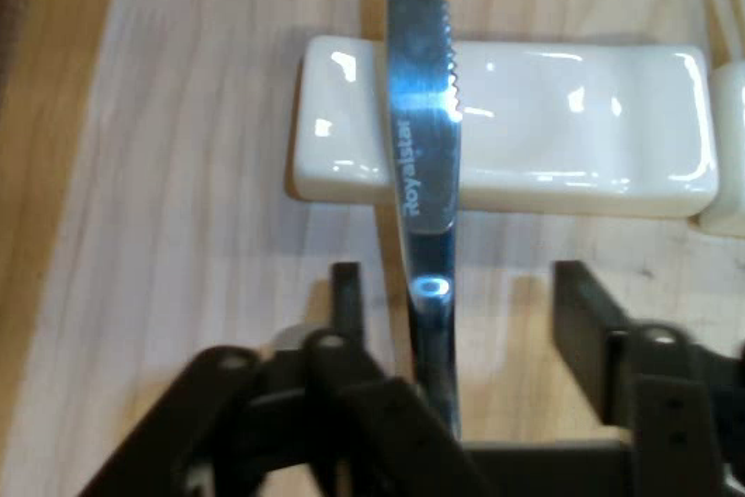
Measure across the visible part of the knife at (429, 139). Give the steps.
Physical size ≈ 1.7 cm
Opposite edges: (390, 141), (459, 139)
Size in the image = √((459 − 390)² + (141 − 139)²) = 69 px
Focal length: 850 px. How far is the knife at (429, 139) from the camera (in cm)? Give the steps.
Depth = focal length × physical size / size in the image = 850 × 1.7 / 69 = 20.9 cm
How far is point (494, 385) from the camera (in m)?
0.222
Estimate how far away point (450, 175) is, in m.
0.213
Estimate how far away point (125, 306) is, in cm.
23.6
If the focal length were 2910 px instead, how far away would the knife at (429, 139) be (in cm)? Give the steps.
Depth = focal length × physical size / size in the image = 2910 × 1.7 / 69 = 71.7 cm
